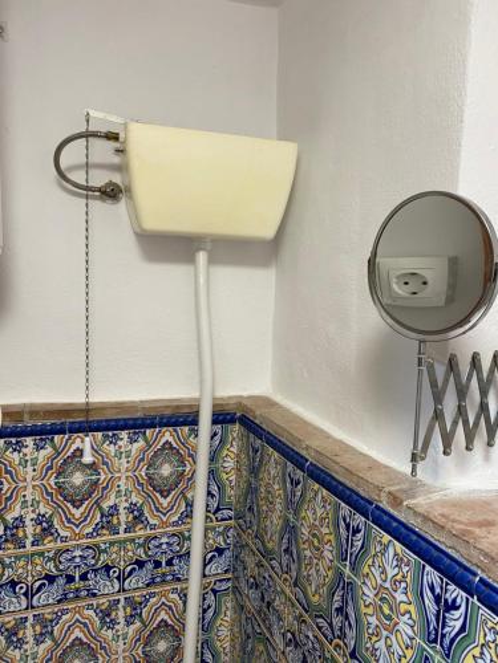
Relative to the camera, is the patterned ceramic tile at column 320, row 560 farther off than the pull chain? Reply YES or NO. NO
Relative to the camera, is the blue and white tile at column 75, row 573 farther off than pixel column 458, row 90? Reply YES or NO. YES
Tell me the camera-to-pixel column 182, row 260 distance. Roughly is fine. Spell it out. One hundred seventy-two centimetres
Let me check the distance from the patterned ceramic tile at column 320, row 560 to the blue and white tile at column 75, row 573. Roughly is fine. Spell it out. Fifty-eight centimetres
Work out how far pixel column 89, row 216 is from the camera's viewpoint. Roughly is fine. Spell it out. One hundred sixty-five centimetres
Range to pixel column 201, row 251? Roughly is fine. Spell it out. One hundred sixty-six centimetres
